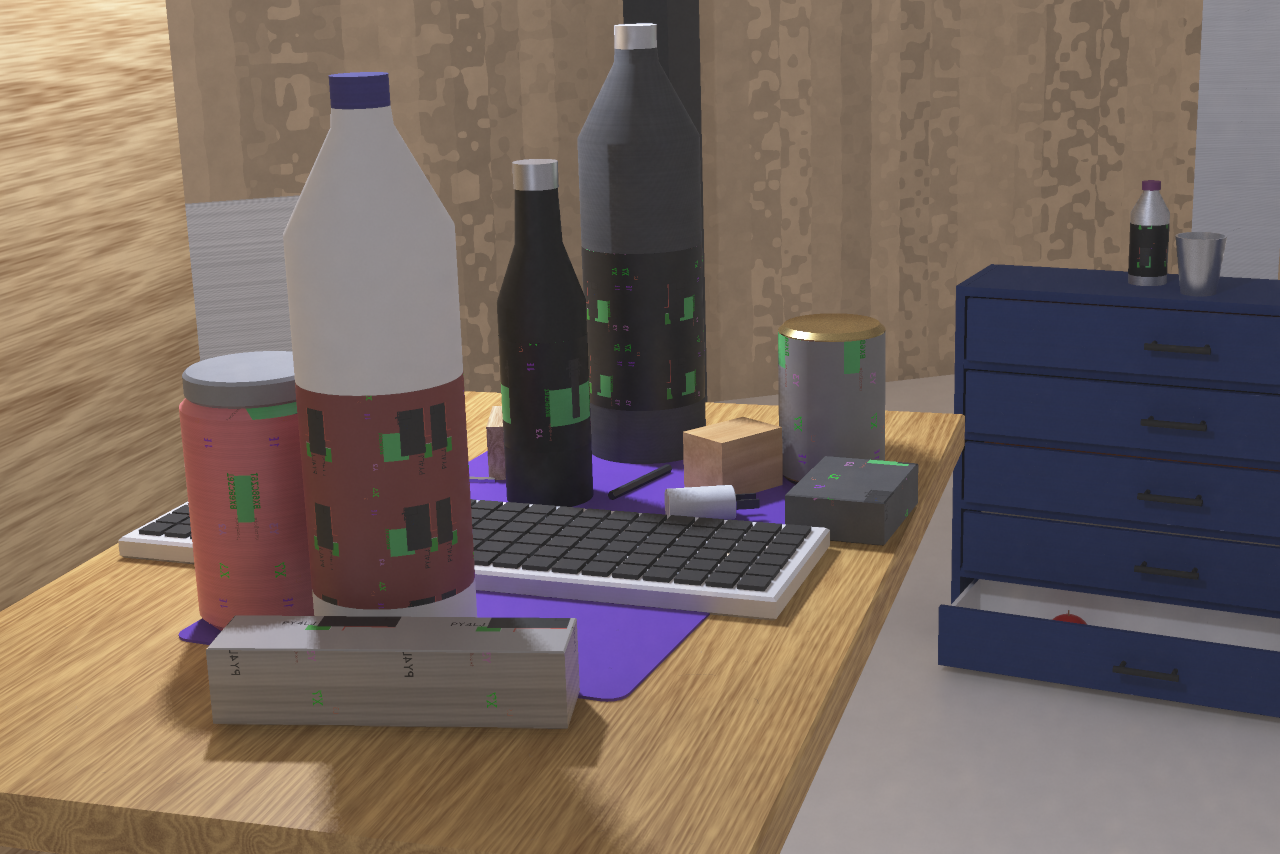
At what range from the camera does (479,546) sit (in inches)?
44.39

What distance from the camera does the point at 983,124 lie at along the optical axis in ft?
16.066

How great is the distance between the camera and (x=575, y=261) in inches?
182.15

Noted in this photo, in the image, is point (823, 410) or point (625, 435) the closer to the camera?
point (823, 410)

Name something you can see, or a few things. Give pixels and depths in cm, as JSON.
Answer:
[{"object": "bottle", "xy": [379, 372], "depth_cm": 91.9}]

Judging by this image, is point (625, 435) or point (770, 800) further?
point (625, 435)

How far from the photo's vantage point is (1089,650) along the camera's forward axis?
2933 mm

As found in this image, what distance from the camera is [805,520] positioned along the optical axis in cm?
115.9

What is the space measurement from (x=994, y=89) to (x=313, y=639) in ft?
13.923

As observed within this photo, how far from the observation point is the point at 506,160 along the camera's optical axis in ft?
14.785

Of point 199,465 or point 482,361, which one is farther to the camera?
point 482,361

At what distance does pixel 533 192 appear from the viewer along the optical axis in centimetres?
119.5

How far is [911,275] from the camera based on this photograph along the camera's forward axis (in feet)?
16.203

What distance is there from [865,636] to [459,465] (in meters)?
0.253

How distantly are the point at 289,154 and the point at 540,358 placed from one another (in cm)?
327.5

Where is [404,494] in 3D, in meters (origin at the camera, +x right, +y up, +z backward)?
(-0.121, -0.035, -0.938)

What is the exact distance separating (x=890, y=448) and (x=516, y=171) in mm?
363

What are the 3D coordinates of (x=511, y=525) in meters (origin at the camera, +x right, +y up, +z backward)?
(-0.081, -0.062, -1.158)
